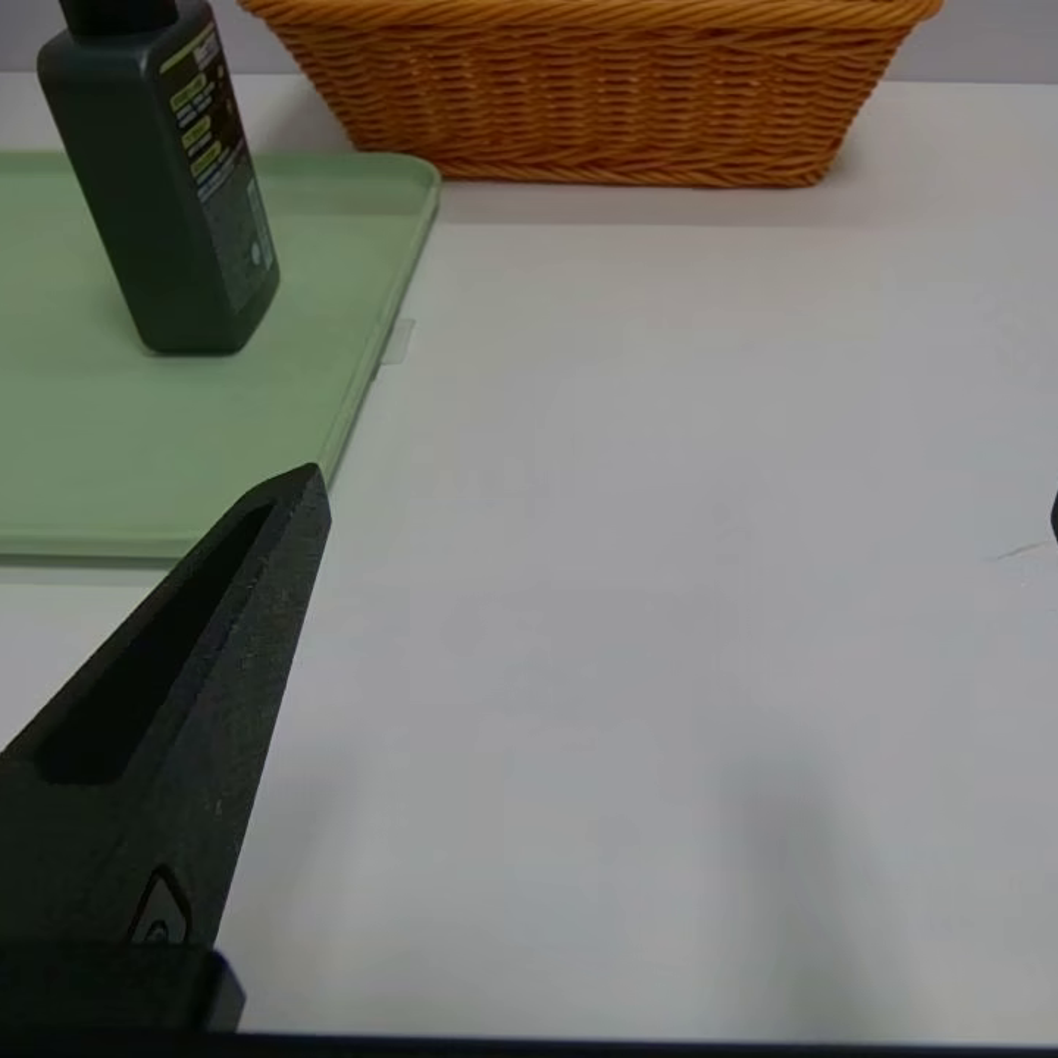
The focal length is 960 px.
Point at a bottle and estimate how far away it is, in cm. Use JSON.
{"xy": [131, 71], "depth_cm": 27.1}
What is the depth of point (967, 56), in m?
0.56
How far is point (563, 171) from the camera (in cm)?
45.5
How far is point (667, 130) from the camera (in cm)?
42.8
